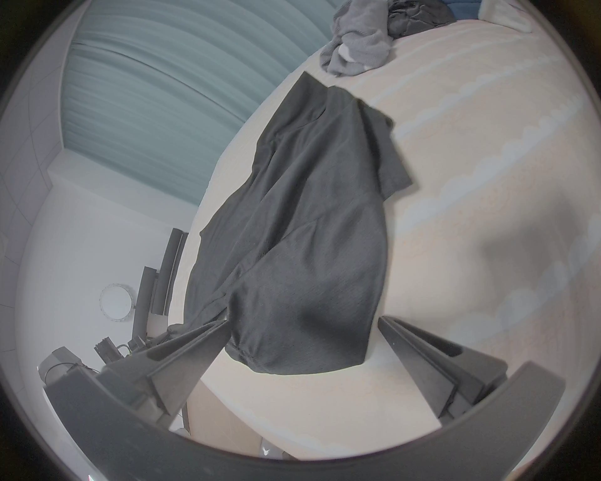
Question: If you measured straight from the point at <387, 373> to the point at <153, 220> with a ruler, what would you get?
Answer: 2662 mm.

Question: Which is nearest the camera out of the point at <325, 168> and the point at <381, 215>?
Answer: The point at <381, 215>.

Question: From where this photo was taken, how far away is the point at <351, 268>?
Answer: 107 mm.

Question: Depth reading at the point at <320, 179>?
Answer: 151 mm.

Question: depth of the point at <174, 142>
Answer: 1378 mm.

